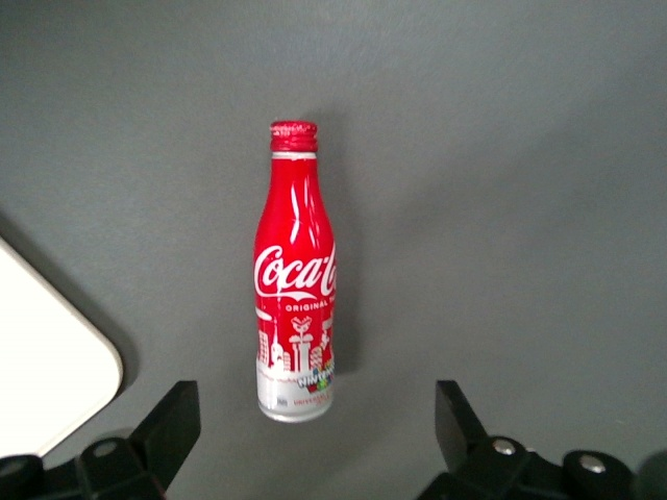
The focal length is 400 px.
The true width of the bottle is 49 mm.
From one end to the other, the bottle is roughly 184 mm.
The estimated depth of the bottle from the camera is 233 mm.
